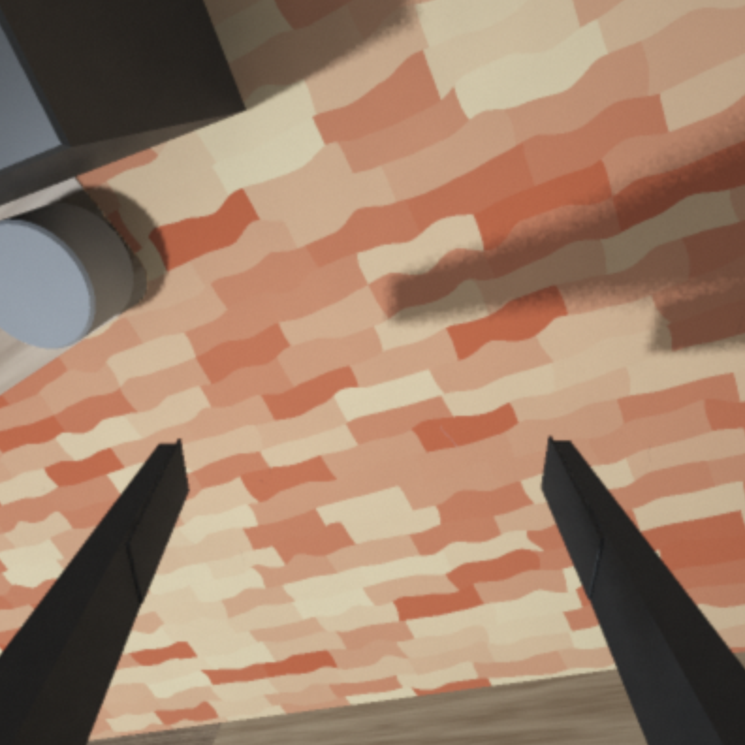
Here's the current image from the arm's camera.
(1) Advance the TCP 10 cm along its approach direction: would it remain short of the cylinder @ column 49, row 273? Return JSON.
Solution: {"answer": false}
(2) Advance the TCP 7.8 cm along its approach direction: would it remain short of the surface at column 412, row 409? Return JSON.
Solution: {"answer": false}
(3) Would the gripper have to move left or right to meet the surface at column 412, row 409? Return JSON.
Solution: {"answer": "right"}
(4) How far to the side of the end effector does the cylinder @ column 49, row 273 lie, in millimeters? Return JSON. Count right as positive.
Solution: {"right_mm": -86}
